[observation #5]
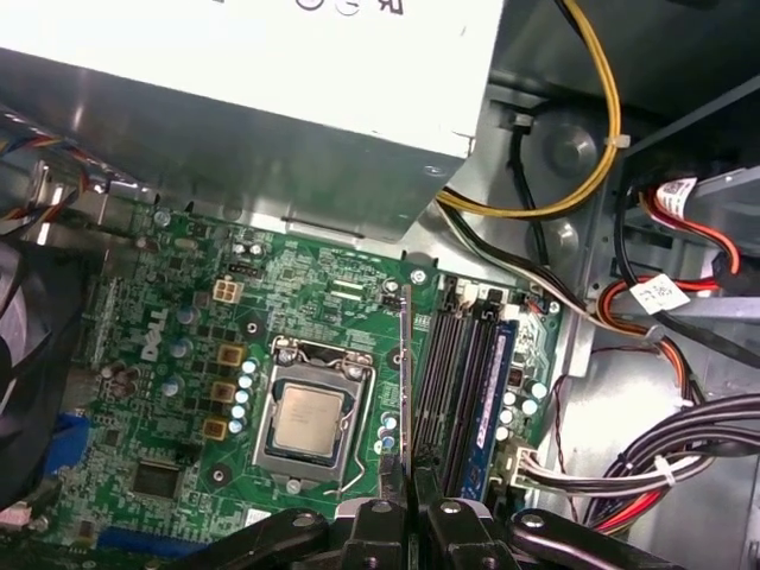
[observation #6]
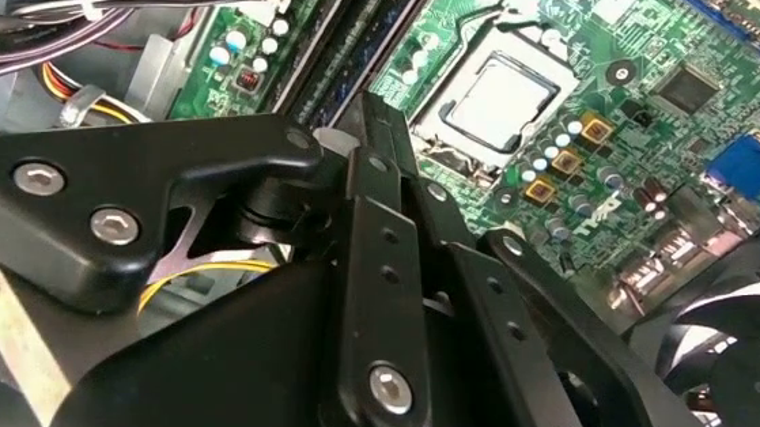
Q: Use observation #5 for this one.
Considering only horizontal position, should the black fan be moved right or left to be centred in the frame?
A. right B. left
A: A
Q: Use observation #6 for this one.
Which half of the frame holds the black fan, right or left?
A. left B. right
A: B
